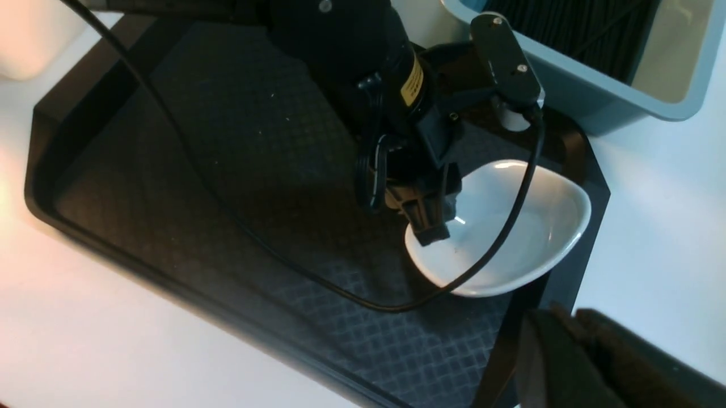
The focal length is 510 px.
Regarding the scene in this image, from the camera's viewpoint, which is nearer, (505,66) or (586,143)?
(505,66)

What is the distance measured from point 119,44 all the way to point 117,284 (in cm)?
18.7

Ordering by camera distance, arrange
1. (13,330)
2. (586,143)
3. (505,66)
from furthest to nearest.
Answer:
(586,143) > (13,330) > (505,66)

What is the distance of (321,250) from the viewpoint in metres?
0.41

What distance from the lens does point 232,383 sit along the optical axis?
36.9cm

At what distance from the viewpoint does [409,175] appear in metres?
0.32

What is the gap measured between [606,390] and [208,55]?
46.0 centimetres

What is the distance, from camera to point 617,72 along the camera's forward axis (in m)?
0.49

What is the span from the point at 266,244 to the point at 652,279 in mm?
329

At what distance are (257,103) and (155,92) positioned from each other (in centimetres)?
8.6

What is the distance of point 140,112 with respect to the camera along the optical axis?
1.434ft

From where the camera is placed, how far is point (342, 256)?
410 mm

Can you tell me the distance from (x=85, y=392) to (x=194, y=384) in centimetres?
7.3

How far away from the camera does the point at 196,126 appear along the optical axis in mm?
439

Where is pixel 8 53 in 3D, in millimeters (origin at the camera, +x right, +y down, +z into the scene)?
(-284, -125, 400)

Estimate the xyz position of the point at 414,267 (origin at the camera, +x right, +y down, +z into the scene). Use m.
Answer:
(0.033, 0.044, 0.413)

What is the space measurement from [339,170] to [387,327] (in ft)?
0.45

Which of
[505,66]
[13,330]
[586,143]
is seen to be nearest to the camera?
[505,66]

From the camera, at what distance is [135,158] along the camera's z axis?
42.1cm

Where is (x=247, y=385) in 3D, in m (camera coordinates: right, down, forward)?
(-0.090, 0.123, 0.370)

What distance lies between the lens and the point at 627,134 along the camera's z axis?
49.9 centimetres

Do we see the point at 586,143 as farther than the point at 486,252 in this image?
Yes
